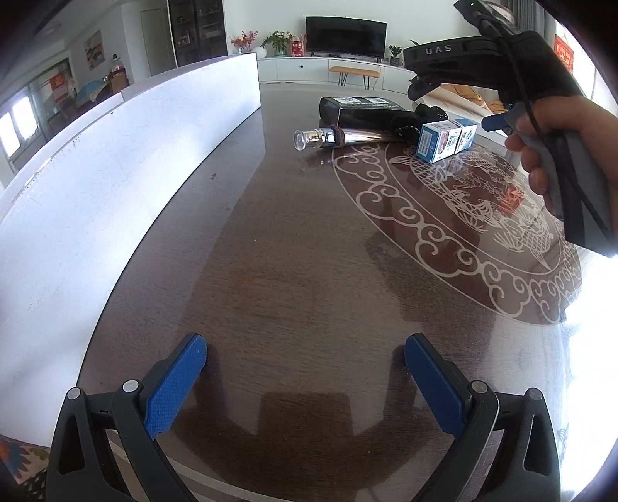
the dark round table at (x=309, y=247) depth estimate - 15.2cm
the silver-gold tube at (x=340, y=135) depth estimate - 21.0cm
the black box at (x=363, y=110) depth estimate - 23.6cm
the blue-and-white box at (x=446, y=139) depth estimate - 20.4cm
